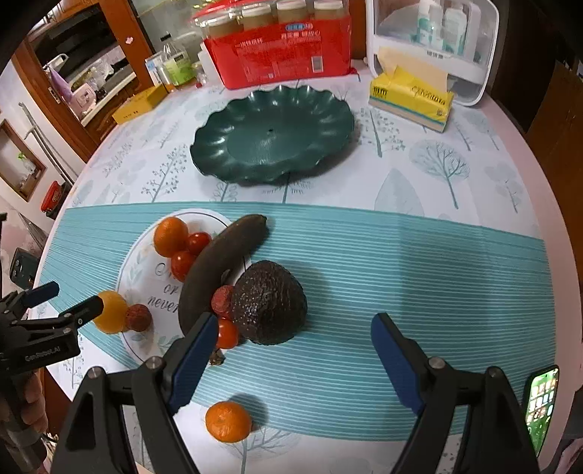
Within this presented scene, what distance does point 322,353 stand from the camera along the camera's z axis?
17.8 centimetres

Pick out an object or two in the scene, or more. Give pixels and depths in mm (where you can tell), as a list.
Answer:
- yellow tissue box (411,101): 276 mm
- empty dark green plate (273,135): 311 mm
- white organiser (433,39)
- small mandarin (229,422): 130 mm
- avocado (269,306): 153 mm
- phone (541,402)

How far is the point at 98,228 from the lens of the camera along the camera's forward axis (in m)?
0.307

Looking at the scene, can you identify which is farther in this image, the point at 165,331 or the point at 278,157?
the point at 278,157

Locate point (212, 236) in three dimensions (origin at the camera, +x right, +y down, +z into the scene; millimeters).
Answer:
(-89, -1, 252)

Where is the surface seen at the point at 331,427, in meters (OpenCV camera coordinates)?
(0.034, 0.161, 0.144)

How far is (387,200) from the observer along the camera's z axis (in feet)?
0.786

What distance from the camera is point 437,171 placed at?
249mm

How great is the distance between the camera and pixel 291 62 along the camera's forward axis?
0.371 metres

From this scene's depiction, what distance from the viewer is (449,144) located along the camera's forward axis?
27.1 centimetres

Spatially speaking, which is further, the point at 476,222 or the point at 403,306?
the point at 476,222

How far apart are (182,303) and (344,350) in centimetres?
15.1

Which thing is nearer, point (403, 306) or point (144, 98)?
point (403, 306)

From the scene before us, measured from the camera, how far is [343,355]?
0.572 ft

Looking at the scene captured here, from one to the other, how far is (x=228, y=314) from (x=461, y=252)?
243 mm

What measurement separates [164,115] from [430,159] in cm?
57.7

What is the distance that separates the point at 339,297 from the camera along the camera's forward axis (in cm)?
19.9

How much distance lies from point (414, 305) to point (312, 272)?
0.103m
